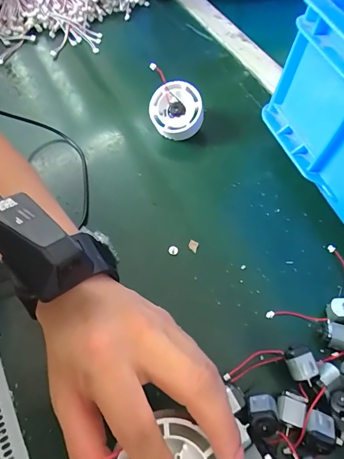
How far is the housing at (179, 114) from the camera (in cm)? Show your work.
Edge pixels: (176, 80), (176, 141)
Actual span ≈ 6.5 cm
Span in the image = 141 - 80 = 61 px
Focal length ≈ 350 px
Depth = focal length · actual span / span in the image = 350 · 6.5 / 61 = 37.3 cm
